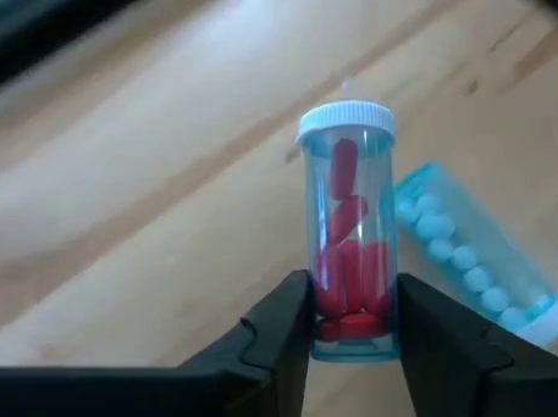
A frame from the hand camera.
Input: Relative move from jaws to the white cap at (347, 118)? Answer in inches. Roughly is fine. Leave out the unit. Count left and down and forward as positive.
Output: [0, -2, 0]
